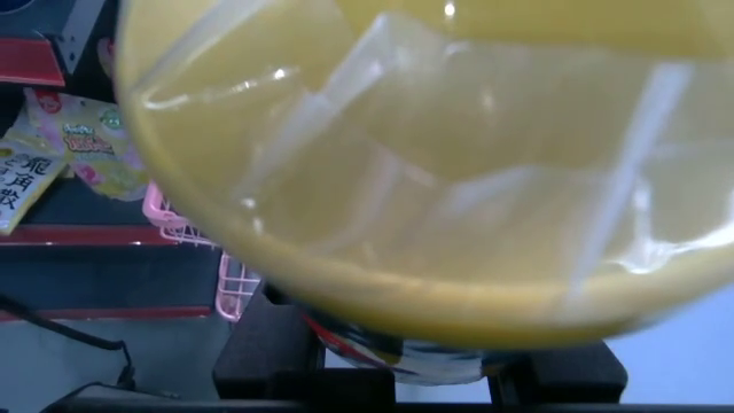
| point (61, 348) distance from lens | 102.3 centimeters. |
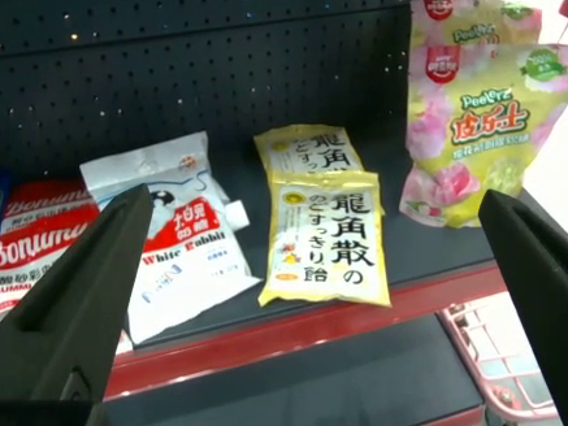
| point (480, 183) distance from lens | 47.8 centimeters. |
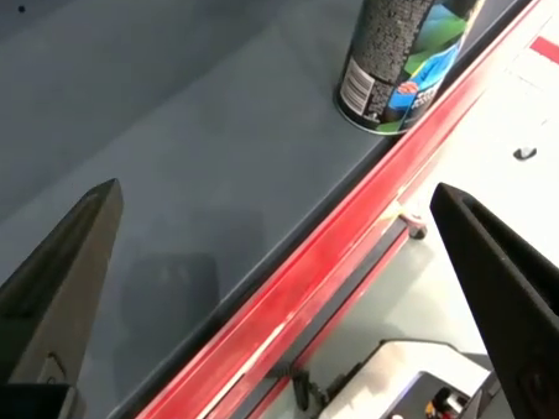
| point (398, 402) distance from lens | 87.3 centimeters. |
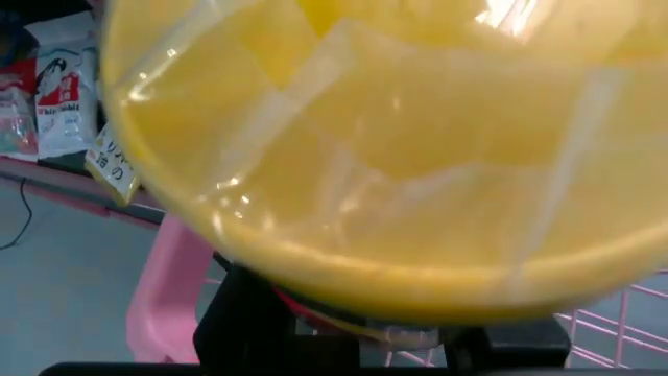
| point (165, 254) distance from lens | 14.7 centimeters. |
